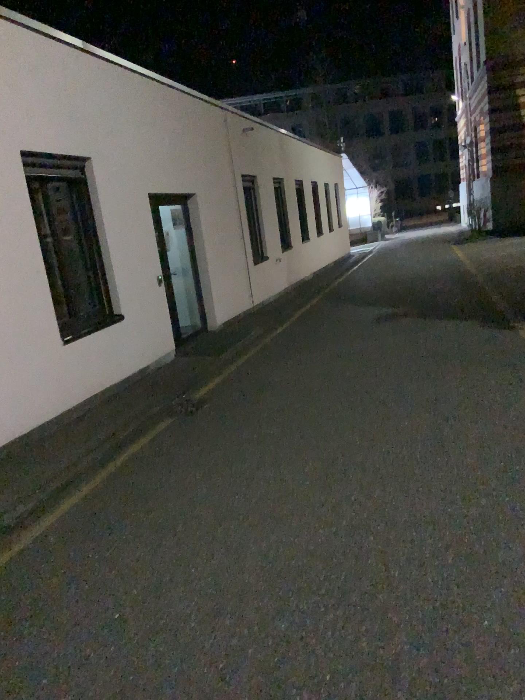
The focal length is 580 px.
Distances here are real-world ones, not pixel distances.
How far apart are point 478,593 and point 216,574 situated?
3.74 feet

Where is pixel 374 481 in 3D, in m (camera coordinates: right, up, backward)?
(0.66, -0.81, -3.36)

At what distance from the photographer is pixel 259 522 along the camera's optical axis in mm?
3098

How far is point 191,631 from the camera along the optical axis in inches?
90.8

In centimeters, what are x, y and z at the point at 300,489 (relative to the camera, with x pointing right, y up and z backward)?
(23, -87, -342)

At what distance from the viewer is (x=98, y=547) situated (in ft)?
10.3

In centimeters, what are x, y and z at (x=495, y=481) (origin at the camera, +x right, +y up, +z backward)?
(127, -75, -313)

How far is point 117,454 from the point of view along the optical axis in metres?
4.52

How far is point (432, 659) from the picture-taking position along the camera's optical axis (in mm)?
1974

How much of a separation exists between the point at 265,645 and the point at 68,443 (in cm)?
320

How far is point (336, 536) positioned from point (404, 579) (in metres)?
0.48

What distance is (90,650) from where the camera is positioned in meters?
2.30

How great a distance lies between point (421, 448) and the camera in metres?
3.72

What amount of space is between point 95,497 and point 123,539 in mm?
678

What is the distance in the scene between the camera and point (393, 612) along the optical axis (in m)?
2.23

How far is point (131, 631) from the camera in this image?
7.79 ft
